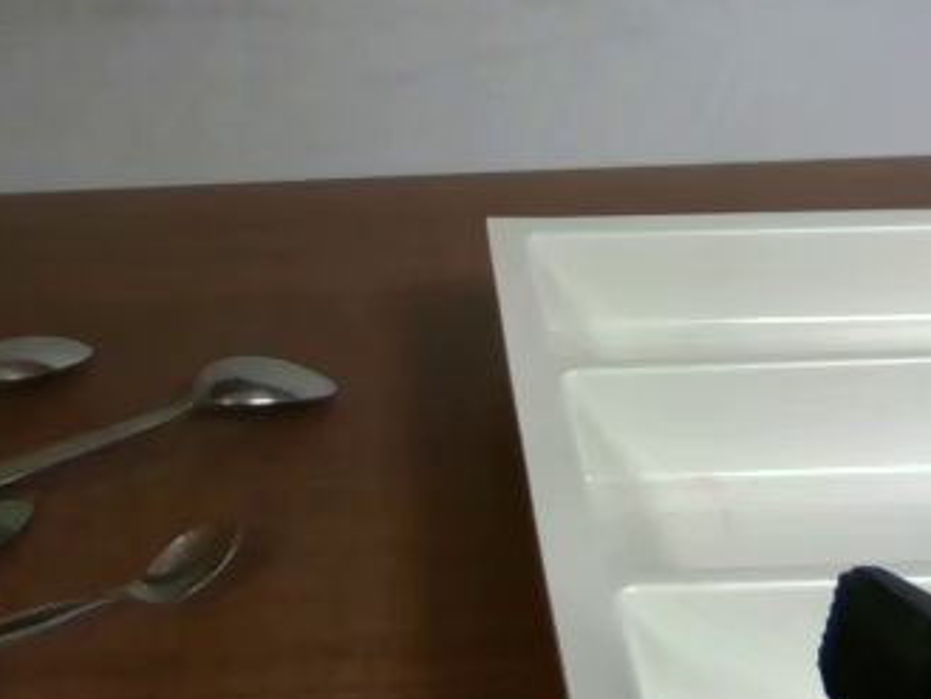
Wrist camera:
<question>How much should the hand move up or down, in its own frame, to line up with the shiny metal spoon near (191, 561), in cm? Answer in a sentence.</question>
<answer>Move 15.4 cm down.</answer>
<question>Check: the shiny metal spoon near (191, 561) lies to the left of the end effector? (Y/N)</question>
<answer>Y</answer>
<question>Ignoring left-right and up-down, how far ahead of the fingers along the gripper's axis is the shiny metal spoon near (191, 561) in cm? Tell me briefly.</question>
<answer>17.9 cm or so.</answer>
